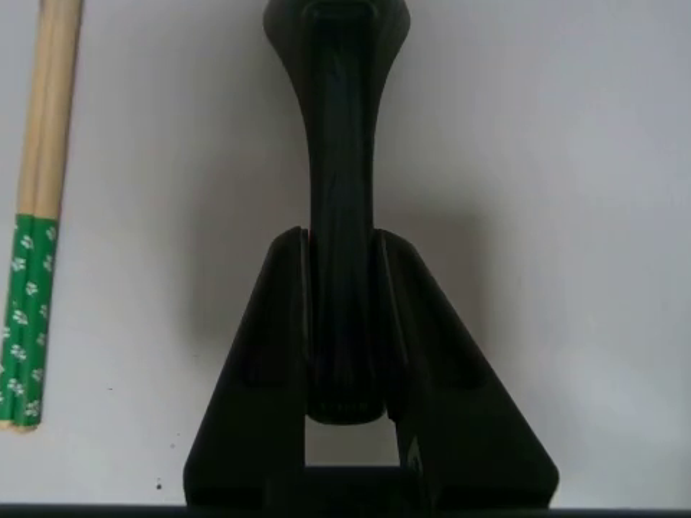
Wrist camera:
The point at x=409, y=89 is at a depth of 171mm.
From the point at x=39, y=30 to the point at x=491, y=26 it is 166mm.
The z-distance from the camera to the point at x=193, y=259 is 164mm.
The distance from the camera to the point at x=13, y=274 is 157mm.
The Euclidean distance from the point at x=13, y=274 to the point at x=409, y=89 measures 157mm.
